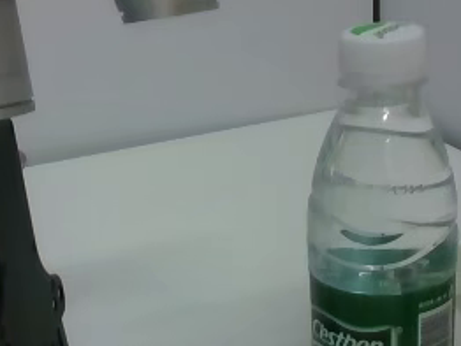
Prompt: Say the depth of the bottle cap. In inches, please. Return JSON.
Response: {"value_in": 15.3}

Prompt: Before I do anything, I need to know how wide the bottle cap is. In inches, please. Return JSON.
Response: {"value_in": 1.2}

